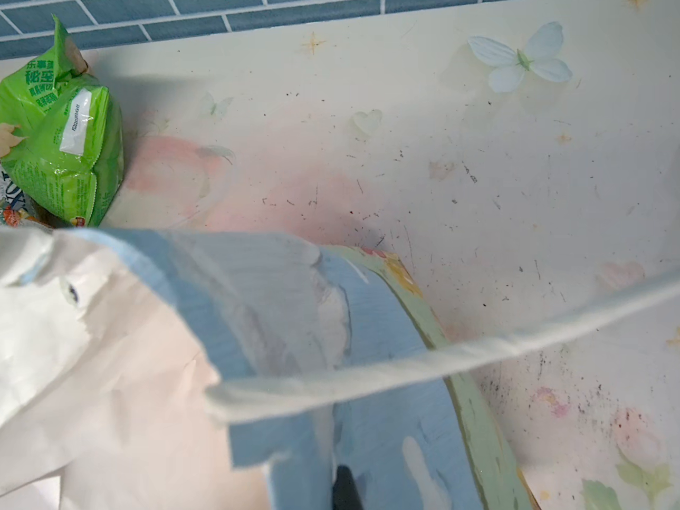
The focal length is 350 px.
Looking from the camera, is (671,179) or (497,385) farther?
(671,179)

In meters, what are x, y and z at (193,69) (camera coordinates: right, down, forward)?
(-0.200, -0.233, 0.489)

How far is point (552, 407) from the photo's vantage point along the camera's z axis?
31.5 centimetres

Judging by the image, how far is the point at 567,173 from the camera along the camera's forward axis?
0.390m

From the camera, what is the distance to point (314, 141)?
43.3 centimetres

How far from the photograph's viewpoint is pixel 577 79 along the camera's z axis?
428 mm

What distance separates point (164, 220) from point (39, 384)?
1.015 feet

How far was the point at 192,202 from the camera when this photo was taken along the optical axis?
419 mm

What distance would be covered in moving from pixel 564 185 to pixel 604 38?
191 mm

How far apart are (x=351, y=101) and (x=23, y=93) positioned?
0.367 m

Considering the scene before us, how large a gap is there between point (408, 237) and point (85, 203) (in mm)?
358

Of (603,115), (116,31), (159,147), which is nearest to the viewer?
(603,115)

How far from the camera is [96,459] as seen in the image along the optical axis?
0.155 m

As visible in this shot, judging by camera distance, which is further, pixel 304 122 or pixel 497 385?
pixel 304 122

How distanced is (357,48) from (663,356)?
447mm

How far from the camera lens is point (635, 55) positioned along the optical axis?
0.432 metres

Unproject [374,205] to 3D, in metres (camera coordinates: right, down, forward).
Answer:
(0.037, -0.049, 0.397)

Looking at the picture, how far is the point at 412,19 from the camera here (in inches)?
18.92

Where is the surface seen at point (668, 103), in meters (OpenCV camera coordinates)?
(0.348, -0.150, 0.408)

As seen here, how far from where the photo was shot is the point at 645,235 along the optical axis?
36.1 cm

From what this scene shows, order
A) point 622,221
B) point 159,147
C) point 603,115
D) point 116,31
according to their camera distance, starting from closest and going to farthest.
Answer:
point 622,221 < point 603,115 < point 159,147 < point 116,31

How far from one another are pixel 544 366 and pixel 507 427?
2.43 inches

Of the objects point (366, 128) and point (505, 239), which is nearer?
point (505, 239)
